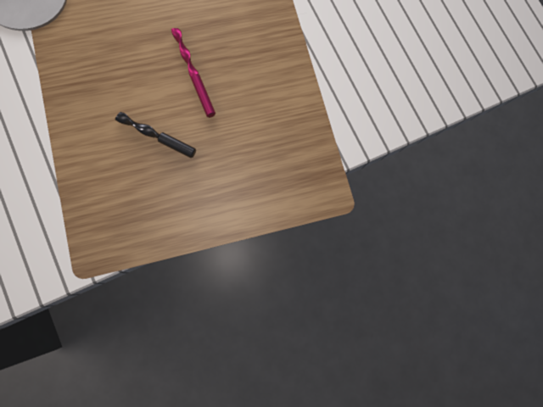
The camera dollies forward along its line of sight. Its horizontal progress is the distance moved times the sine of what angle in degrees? 13
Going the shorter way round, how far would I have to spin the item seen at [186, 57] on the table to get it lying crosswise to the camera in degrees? 67
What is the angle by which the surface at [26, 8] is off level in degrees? 0
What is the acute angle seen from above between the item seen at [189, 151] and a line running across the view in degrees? 26
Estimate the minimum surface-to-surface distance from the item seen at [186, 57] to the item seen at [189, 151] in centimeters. 3.8
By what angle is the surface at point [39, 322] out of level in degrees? 90
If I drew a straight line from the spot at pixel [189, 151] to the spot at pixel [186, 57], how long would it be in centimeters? 11.0
